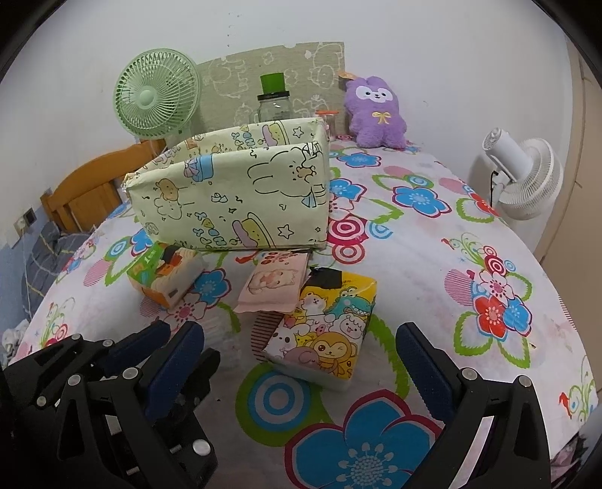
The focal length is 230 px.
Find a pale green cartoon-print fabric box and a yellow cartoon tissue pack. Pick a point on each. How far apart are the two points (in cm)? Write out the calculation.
Pale green cartoon-print fabric box: at (233, 196), depth ≈ 17.9 cm
Yellow cartoon tissue pack: at (327, 327), depth ≈ 12.3 cm
Offset in the image plane ≈ 11.2 cm
Depth offset = 17.9 − 12.3 = 5.6 cm
Straight-line distance = √(offset in the image plane² + depth offset²) = √(11.2² + 5.6²) = 12.5 cm
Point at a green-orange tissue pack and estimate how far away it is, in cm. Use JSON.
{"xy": [166, 273], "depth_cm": 17.8}
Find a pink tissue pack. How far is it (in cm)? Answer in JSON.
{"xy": [273, 284], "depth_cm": 15.2}
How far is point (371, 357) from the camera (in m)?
0.13
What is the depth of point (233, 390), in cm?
12.2
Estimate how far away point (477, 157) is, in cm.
55.5
